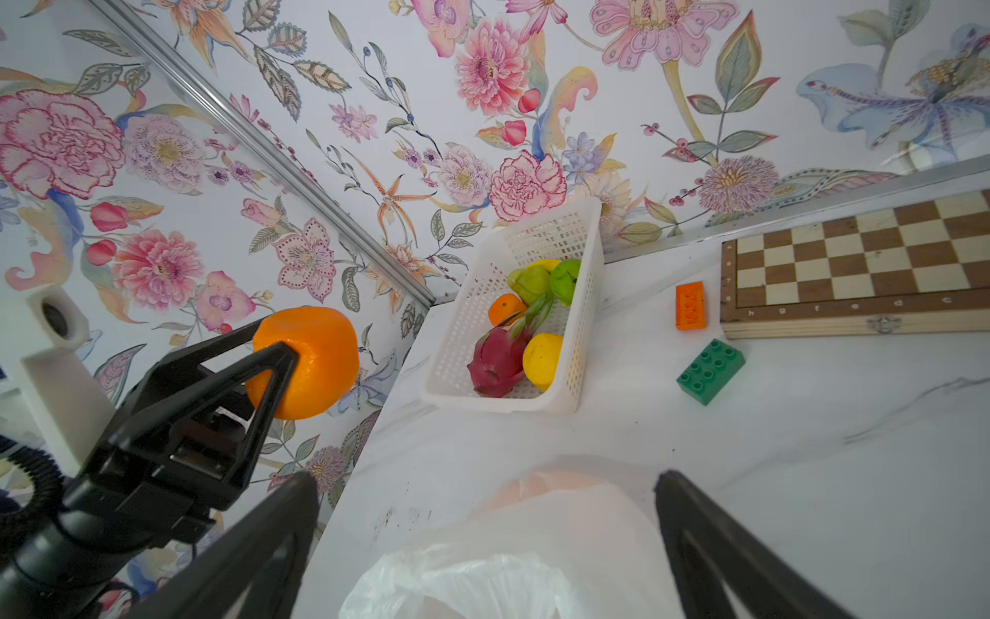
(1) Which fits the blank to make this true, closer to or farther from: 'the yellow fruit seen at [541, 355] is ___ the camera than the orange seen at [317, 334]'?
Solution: farther from
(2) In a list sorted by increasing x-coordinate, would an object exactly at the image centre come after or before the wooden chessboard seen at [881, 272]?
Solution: before
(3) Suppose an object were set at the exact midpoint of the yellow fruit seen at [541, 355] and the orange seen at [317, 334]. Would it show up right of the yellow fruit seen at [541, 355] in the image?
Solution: no
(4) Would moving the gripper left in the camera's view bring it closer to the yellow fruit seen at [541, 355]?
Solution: no
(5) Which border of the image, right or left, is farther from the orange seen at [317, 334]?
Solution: right
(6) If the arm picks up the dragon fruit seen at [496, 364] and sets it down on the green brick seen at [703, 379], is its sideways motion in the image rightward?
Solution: yes
